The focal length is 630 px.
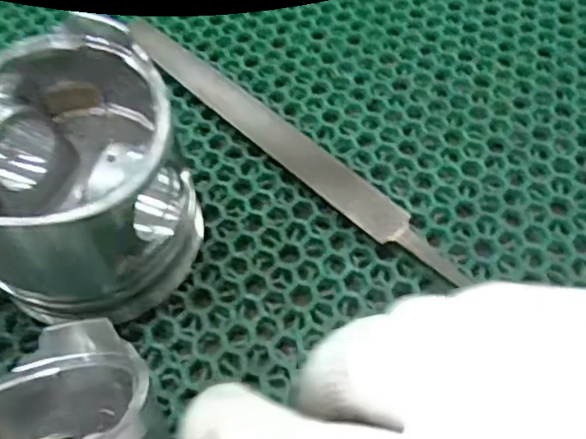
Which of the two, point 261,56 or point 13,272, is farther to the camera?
point 261,56

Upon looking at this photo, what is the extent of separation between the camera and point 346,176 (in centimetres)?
29.0

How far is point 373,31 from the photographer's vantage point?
0.353 m

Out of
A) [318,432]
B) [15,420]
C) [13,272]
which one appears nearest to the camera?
[318,432]

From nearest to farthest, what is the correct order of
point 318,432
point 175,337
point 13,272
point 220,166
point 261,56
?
point 318,432 → point 13,272 → point 175,337 → point 220,166 → point 261,56

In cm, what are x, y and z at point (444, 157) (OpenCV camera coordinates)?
(7.3, -3.0, 30.2)

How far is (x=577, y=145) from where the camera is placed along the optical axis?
0.989 feet

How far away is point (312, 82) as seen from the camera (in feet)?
1.091

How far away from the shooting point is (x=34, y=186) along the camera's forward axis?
0.253 meters

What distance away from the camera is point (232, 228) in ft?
0.932

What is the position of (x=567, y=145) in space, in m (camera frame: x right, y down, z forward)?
(0.132, -0.036, 0.303)

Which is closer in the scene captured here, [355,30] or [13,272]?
[13,272]

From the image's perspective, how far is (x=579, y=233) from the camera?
27.6 cm

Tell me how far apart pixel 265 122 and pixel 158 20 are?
109 millimetres

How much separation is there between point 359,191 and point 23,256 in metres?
0.143

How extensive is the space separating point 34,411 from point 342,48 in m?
0.240

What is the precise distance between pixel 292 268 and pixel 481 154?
4.28 inches

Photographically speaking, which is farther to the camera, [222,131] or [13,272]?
[222,131]

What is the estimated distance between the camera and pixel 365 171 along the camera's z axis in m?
0.298

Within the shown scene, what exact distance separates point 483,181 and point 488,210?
0.63 inches

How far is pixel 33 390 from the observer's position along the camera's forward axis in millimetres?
199

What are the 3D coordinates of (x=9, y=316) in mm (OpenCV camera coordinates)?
(-120, 41, 266)

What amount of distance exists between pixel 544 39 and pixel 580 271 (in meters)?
0.142
